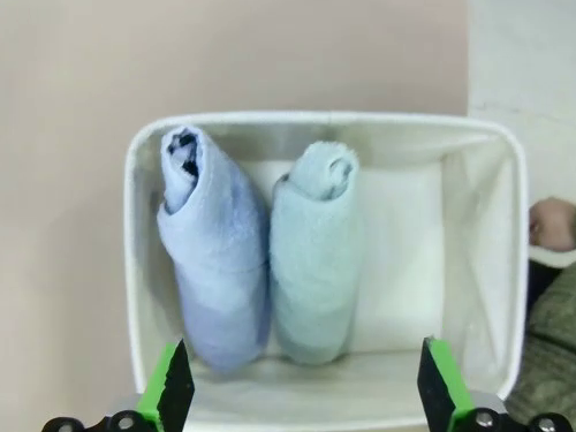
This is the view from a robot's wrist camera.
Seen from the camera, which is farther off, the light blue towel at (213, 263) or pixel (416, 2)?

pixel (416, 2)

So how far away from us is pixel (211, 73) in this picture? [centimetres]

about 41.2 cm

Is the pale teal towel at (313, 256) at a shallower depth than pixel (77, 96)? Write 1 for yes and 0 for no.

1

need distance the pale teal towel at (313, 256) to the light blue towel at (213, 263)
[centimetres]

about 6.7 cm

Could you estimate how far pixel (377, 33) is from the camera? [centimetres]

about 41.2 cm

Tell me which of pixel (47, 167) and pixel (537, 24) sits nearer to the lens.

pixel (47, 167)

